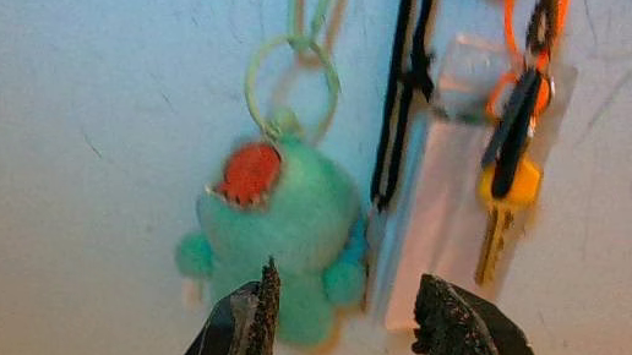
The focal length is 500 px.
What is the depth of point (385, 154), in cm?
20.0
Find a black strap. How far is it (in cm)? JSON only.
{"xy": [409, 80], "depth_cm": 19.0}
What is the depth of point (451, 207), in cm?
19.5
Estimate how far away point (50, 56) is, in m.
0.229
